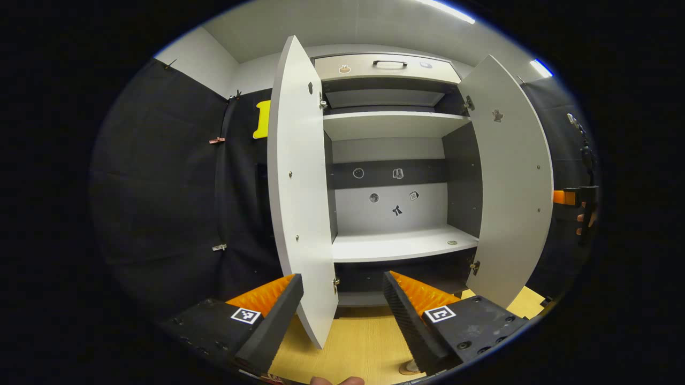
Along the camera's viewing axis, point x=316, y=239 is 33.9cm out.
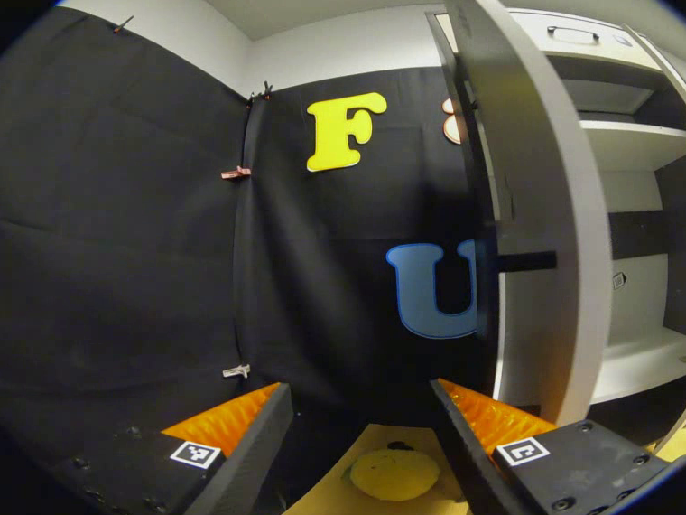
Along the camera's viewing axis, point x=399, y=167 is 85.5cm out.
